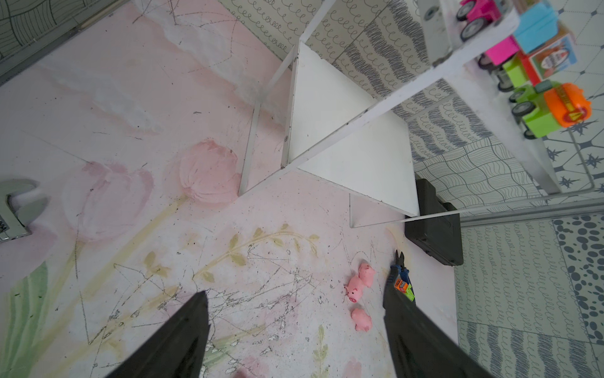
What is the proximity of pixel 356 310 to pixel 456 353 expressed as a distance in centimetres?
44.1

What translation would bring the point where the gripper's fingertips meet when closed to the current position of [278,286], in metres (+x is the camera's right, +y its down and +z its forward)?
(-0.035, 0.119, 0.279)

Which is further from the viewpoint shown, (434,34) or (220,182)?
(220,182)

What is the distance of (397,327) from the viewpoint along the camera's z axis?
0.287ft

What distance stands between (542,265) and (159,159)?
1057 mm

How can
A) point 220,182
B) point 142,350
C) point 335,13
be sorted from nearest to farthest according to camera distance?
point 142,350 < point 220,182 < point 335,13

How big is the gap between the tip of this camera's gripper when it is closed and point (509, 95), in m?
0.241

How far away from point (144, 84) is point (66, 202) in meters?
0.190

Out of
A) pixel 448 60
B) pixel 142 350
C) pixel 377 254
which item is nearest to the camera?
pixel 142 350

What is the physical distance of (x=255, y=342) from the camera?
1.086 feet

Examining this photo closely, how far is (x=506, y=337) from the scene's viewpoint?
0.641m

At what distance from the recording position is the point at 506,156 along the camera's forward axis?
59.7 centimetres

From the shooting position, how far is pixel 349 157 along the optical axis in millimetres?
318

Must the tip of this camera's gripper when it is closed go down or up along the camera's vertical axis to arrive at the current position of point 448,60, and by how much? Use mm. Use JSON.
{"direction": "up", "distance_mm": 113}

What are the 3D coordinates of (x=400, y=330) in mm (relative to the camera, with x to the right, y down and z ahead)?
(42, 56, 86)

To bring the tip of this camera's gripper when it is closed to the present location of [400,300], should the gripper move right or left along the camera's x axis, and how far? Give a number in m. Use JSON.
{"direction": "right", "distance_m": 0.042}

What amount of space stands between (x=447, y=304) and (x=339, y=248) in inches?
19.22

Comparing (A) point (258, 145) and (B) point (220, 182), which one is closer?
(B) point (220, 182)

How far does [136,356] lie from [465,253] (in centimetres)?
106.9

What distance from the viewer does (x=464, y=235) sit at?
0.865 meters

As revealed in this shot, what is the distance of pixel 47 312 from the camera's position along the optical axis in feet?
0.735

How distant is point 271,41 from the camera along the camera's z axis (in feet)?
1.707

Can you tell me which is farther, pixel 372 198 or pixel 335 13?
pixel 335 13

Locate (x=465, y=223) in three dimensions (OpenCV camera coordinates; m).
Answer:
(0.690, 0.151, 0.868)

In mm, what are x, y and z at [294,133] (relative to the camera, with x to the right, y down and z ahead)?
(-4, -59, 267)

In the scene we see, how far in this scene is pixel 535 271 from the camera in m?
0.659

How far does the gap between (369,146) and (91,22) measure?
46.4 centimetres
